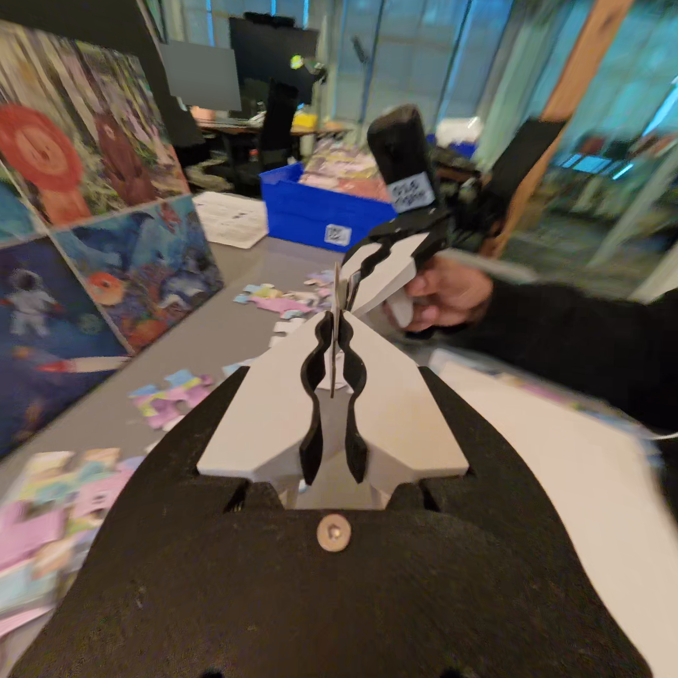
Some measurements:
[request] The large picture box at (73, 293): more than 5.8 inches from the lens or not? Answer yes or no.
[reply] Yes
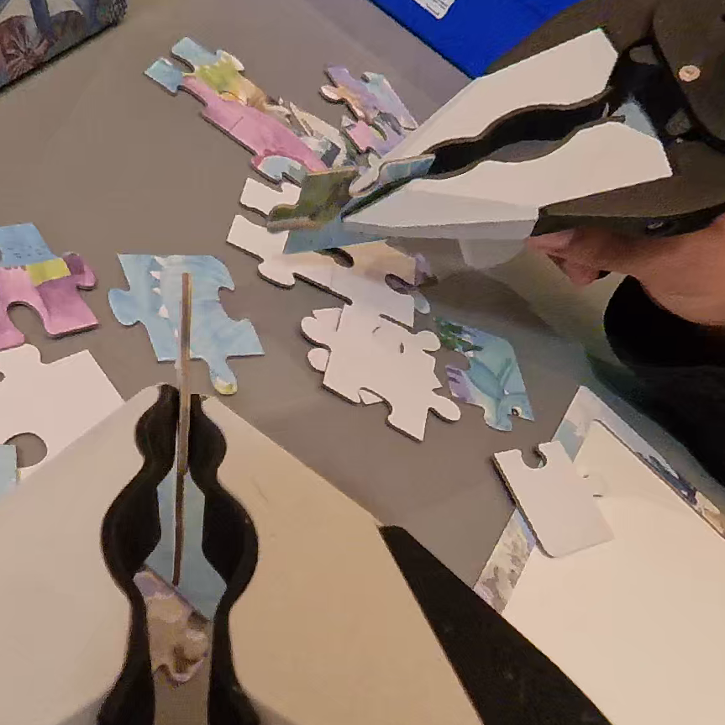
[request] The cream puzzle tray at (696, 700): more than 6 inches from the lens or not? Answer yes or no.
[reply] Yes
